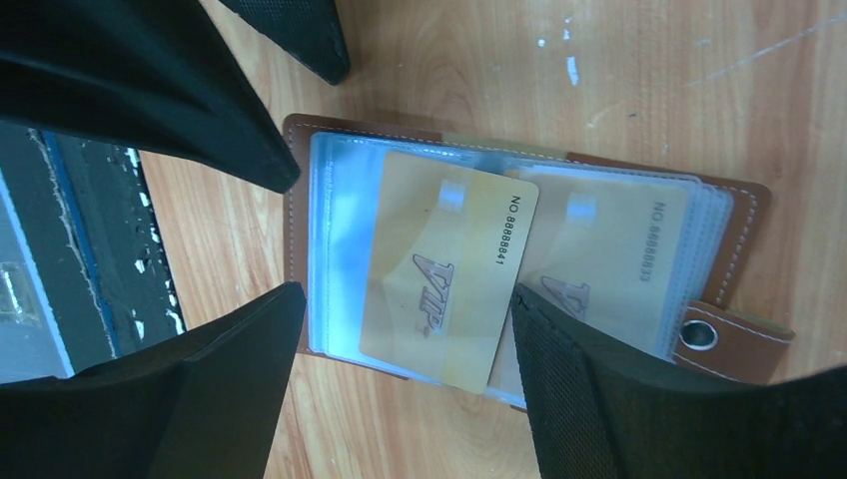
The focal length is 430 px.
Is the gold credit card seen at <453, 210> left or right of the gripper, and by how much? [centimetres]
Answer:
1.8 cm to the right
Along the approach direction, how far is the gold credit card seen at <453, 210> past the fingertips?
(A) 1.0 cm
(B) 2.1 cm
(C) 0.5 cm
(D) 4.4 cm
Answer:
(B)
how far left or right do the fingers have to go to be in line with the card holder seen at <751, 195>
(A) 10.3 cm to the left
(B) 10.3 cm to the right
Answer:
(B)
In the approach direction, what's the distance between the fingertips and the card holder seen at <751, 195>? [centimetres]
Answer:
0.8 cm
